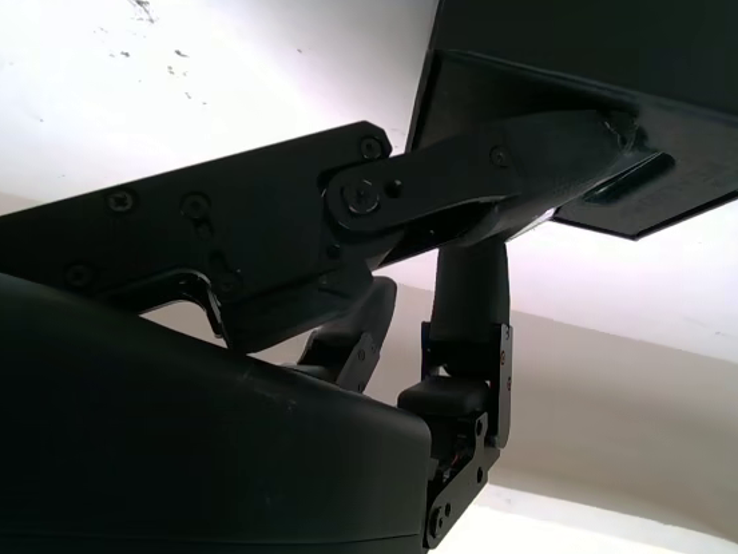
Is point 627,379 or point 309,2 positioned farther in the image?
point 627,379

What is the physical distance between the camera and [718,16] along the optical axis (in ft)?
0.34

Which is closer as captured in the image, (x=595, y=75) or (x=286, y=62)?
(x=595, y=75)

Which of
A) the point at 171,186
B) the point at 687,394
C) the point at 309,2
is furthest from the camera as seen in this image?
the point at 687,394

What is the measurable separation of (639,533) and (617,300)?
23.06 inches

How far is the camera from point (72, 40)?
0.21m

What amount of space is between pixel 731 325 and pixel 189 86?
0.60 meters

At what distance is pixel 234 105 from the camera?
0.784 feet

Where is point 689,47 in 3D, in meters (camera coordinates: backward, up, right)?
(-0.102, 0.046, 0.064)

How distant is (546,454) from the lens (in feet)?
3.37

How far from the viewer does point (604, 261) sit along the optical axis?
0.41 meters

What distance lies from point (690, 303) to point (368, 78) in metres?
0.44

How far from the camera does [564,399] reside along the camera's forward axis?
0.99 meters

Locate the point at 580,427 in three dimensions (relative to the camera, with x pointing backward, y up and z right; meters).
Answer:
(-1.018, -0.299, 0.422)

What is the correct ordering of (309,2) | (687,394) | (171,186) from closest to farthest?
1. (171,186)
2. (309,2)
3. (687,394)

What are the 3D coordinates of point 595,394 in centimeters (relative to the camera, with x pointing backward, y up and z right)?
(-97.8, -22.3, 43.3)

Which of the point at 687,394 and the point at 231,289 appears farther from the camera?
the point at 687,394

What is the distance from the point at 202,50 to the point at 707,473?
3.875 ft

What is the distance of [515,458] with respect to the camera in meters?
1.03

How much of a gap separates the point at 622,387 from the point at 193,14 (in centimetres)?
99.7

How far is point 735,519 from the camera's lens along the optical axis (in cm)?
97.3

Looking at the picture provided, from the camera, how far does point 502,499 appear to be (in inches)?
36.02

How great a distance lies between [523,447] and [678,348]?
353 millimetres
